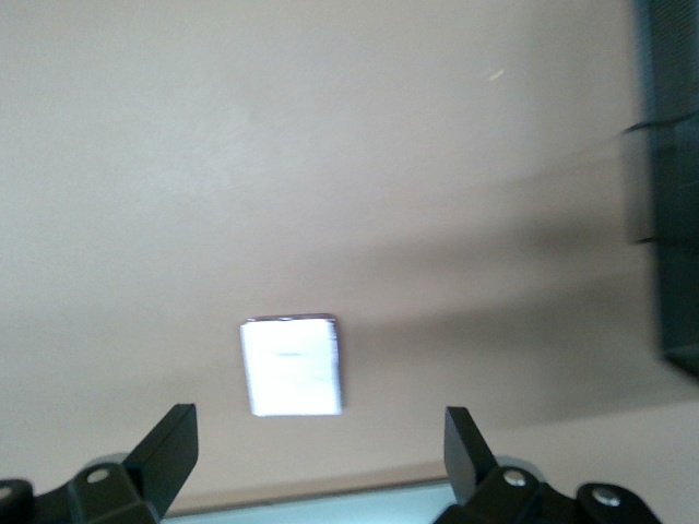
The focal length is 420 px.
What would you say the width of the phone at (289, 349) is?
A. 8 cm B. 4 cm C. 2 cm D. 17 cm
A.
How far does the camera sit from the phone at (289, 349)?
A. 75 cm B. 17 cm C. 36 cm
C.
